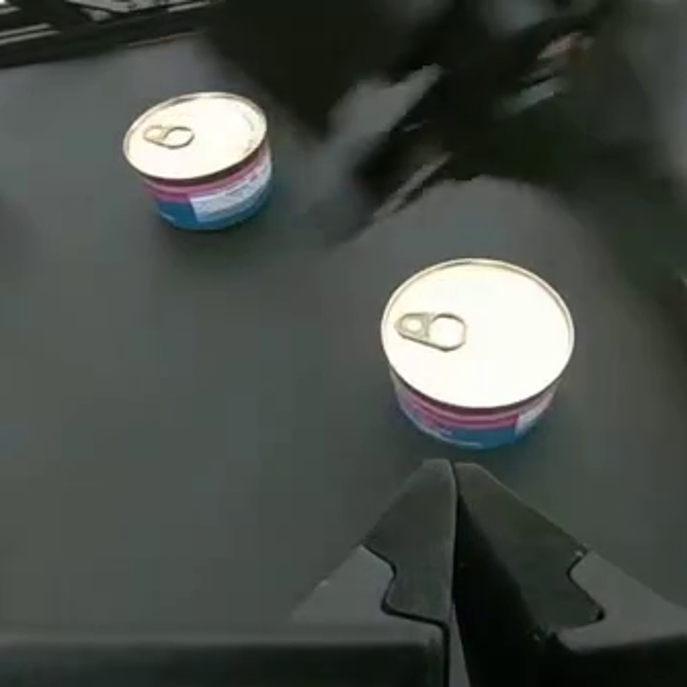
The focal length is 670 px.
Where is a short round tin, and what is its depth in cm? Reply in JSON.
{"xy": [195, 142], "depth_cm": 39.6}
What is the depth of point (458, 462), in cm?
30.9
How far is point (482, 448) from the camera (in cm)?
31.0
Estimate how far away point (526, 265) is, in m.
0.381
